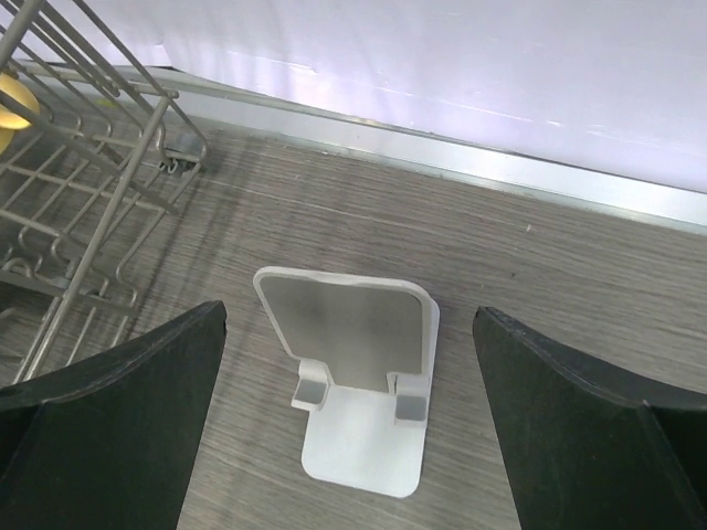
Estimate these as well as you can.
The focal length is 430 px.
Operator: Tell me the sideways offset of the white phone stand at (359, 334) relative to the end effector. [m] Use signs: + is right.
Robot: 0.004
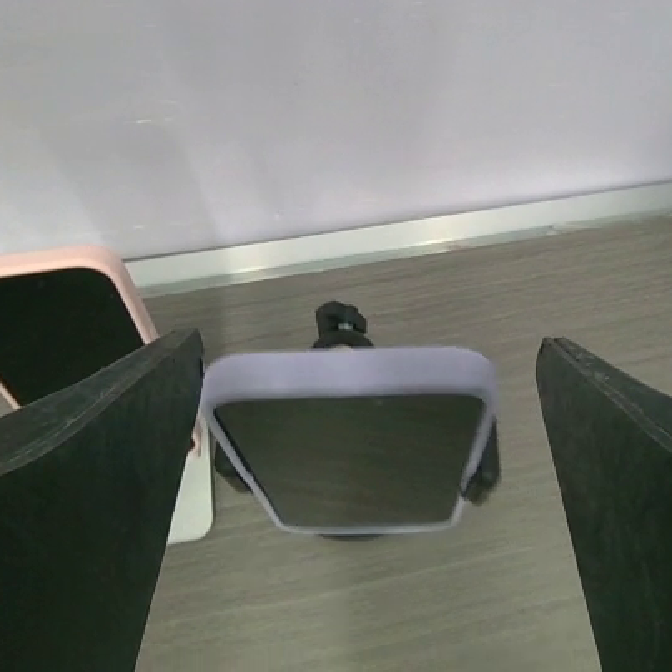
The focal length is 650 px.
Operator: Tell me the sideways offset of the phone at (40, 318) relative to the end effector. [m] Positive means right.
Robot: -0.134
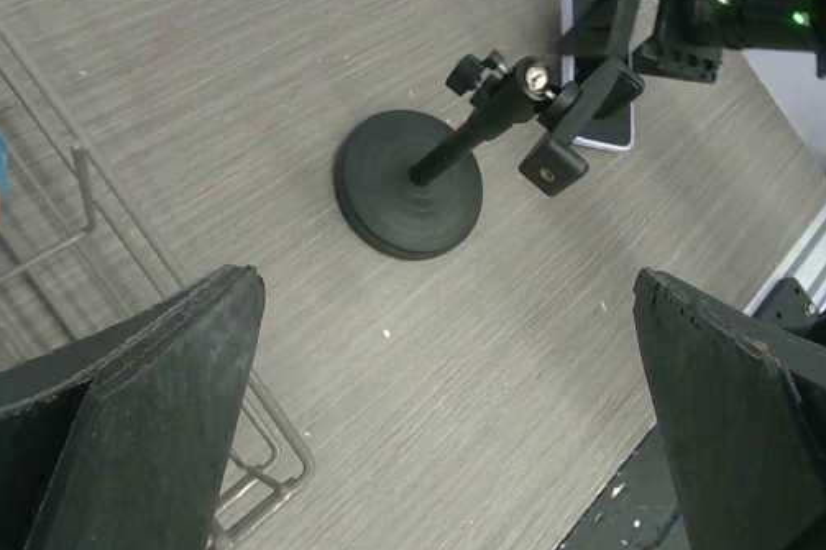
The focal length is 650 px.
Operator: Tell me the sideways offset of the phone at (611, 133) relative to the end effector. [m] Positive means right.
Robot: 0.137
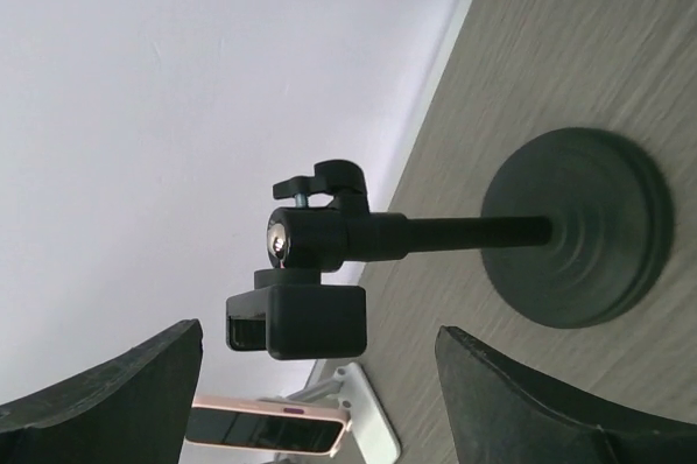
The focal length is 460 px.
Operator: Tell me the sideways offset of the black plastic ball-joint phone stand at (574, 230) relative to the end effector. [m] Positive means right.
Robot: 0.135
